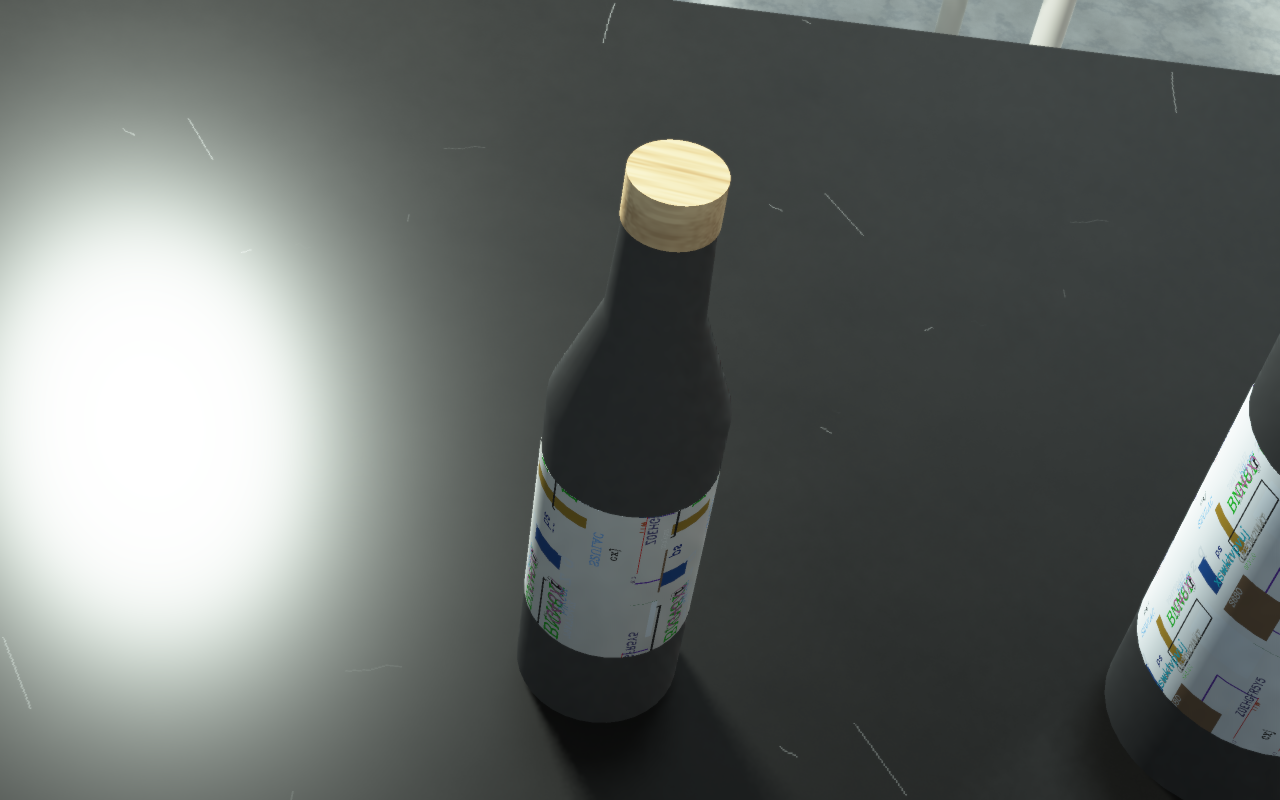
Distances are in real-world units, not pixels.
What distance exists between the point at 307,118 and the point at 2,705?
1.165 feet

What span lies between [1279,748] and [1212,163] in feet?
1.338

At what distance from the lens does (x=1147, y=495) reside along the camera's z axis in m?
0.768

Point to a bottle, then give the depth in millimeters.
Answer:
(630, 453), 554 millimeters

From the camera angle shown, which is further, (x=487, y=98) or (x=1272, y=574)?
(x=487, y=98)

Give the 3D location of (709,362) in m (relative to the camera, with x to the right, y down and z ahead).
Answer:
(0.021, -0.012, 0.553)

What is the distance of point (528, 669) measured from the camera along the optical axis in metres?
0.655

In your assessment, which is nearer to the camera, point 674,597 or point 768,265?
point 674,597

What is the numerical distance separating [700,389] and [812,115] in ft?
1.349

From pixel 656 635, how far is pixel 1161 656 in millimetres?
181

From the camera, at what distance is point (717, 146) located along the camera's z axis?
90.3 cm

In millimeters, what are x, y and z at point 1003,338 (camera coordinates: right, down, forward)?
(167, -28, 827)

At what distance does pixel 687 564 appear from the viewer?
1.987 feet

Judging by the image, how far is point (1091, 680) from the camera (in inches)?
27.34

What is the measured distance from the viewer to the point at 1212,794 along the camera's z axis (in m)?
0.652

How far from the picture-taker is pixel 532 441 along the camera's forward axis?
0.747 metres

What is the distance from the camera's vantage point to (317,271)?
80.4cm
